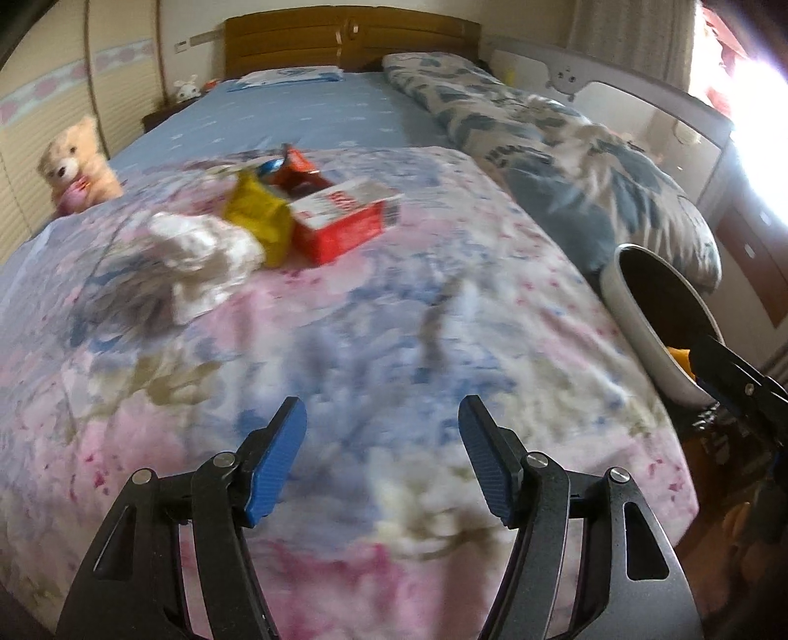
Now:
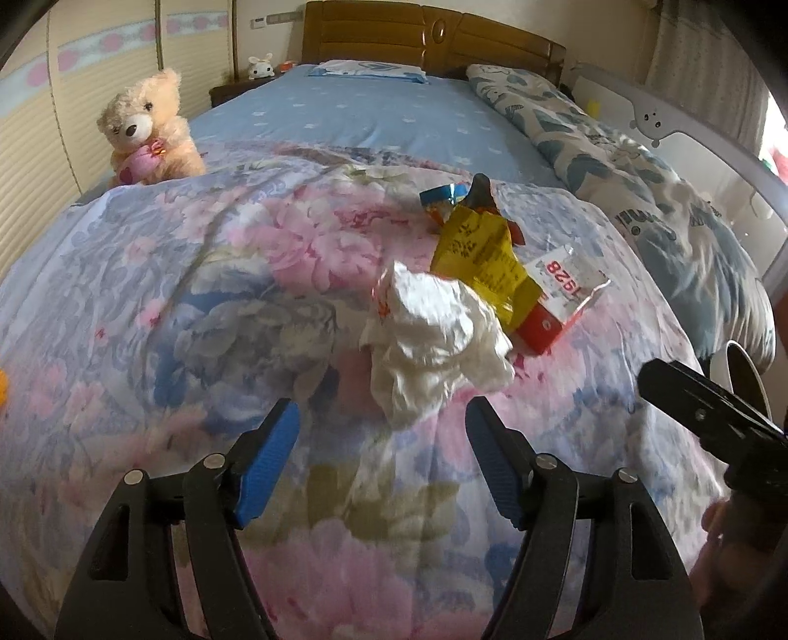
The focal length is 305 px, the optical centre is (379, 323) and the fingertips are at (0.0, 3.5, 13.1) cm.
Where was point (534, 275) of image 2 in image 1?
[307, 204]
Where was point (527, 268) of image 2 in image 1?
[302, 200]
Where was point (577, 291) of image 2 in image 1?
[357, 207]
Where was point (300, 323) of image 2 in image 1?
[153, 278]
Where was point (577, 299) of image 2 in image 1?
[351, 212]
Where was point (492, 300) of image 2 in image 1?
[251, 225]
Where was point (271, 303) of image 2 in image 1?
[139, 271]
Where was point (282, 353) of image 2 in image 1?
[136, 296]
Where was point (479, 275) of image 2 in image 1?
[236, 210]
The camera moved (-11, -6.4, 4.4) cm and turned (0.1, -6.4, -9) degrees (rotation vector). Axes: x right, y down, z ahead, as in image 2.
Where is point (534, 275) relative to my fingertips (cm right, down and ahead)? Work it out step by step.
Match in image 1: (307, 204)
Lens distortion: too large to triangulate
Estimated depth ≈ 16.9 cm
Right of the camera ≈ 9.6 cm
Down from the camera ≈ -3.0 cm
From the fingertips = (right, down, depth) - fingertips = (9.6, -3.0, 16.9) - (0.0, 3.5, 13.1) = (9.6, -6.5, 3.8) cm
Between the fingers? no
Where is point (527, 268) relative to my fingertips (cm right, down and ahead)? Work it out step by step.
Match in image 1: (302, 200)
Lens distortion: too large to triangulate
Estimated depth ≈ 17.2 cm
Right of the camera ≈ 9.2 cm
Down from the camera ≈ -3.5 cm
From the fingertips = (right, down, depth) - fingertips = (9.2, -3.5, 17.2) - (0.0, 3.5, 13.1) = (9.2, -7.0, 4.1) cm
Between the fingers? no
